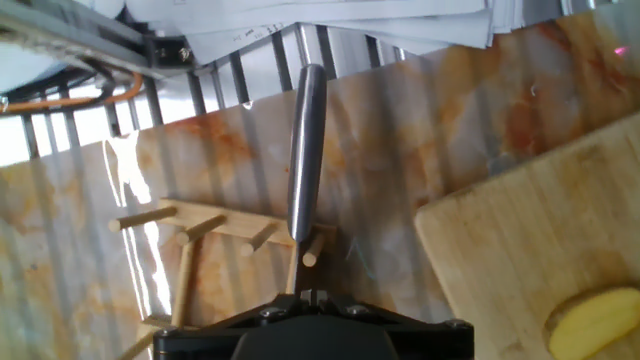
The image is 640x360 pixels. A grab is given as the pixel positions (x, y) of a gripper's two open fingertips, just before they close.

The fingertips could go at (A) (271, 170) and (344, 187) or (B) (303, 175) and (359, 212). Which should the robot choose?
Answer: A

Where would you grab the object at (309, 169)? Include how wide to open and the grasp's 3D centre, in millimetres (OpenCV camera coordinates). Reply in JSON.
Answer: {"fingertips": [[278, 175], [338, 177]], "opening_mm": 43, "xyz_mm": [-10, 0, 326]}

